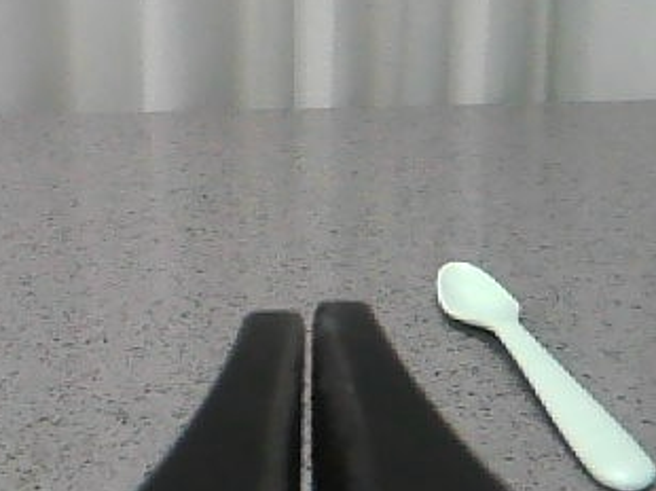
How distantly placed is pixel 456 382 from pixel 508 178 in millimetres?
254

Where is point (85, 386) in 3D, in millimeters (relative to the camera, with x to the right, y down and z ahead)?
(-92, 53, 408)

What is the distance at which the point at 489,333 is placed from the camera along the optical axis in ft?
1.475

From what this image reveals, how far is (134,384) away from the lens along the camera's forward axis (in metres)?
0.410

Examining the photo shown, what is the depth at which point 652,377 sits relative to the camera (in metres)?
0.420

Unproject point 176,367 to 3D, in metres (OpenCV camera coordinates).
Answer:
(-0.060, 0.048, 0.423)

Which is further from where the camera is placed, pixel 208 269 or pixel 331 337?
pixel 208 269

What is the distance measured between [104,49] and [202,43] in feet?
0.260

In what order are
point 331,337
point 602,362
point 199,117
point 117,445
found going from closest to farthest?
point 331,337
point 117,445
point 602,362
point 199,117

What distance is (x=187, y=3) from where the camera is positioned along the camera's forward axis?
2.539 ft

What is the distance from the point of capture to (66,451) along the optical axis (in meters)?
0.368

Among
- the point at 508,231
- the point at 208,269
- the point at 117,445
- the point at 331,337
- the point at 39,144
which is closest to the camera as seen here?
the point at 331,337

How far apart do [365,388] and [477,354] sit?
0.343 meters

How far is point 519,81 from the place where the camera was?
33.18 inches

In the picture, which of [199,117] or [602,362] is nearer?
[602,362]

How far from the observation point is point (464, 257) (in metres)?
0.529

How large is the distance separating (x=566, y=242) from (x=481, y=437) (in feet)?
0.642

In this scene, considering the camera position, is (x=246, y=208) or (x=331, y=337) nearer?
(x=331, y=337)

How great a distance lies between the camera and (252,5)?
31.76 inches

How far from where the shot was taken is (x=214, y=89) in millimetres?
815

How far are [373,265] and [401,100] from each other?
1.159 feet

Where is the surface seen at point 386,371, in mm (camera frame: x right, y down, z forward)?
(5, 12, 101)

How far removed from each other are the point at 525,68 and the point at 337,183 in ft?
0.928
